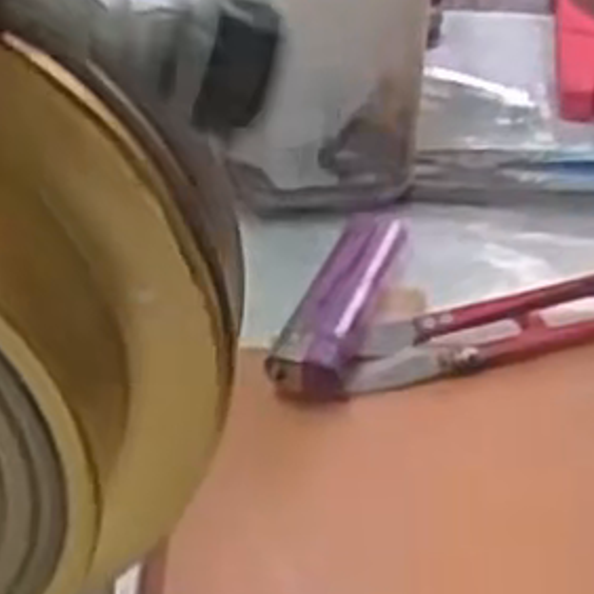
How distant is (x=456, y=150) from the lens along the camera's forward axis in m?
0.476

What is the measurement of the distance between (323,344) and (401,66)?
9.0cm

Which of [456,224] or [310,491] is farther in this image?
[456,224]

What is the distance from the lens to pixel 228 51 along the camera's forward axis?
0.139m

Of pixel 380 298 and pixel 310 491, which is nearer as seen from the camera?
pixel 310 491

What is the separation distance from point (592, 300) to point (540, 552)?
3.51 inches

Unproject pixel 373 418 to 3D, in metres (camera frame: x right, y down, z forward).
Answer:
(0.020, 0.031, 0.386)

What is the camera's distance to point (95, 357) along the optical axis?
0.188 metres

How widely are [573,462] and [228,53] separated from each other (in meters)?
0.260

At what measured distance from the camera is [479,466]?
37.5cm

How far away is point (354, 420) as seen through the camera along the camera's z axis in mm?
385

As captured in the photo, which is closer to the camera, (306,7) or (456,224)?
(306,7)

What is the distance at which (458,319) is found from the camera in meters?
0.411

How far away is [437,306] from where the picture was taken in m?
0.427

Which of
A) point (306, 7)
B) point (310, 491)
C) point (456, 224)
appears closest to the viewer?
point (310, 491)

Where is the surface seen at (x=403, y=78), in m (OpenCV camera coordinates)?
(0.031, -0.063, 0.427)

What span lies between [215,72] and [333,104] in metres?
0.287

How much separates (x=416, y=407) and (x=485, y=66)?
0.564 feet

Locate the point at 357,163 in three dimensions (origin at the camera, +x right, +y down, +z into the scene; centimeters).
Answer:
(1.8, -3.9, 43.7)

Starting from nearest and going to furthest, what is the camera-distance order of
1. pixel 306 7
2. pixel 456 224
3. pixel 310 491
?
pixel 310 491 < pixel 306 7 < pixel 456 224

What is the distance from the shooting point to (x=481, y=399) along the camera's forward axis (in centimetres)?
39.3

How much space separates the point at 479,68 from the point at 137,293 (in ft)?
1.170

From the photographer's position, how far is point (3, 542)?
0.182 meters
